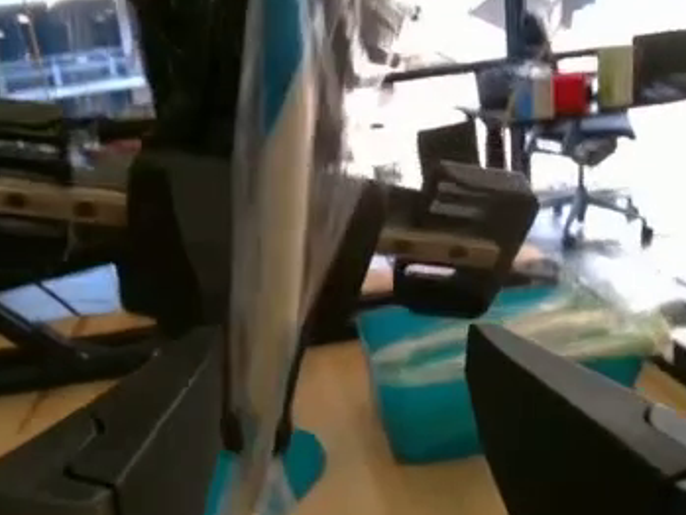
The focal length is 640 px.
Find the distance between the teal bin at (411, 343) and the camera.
50.2 centimeters
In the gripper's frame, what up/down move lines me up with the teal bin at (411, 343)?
Down 19.9 centimeters
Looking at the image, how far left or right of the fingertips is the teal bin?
Right 8.0 centimeters
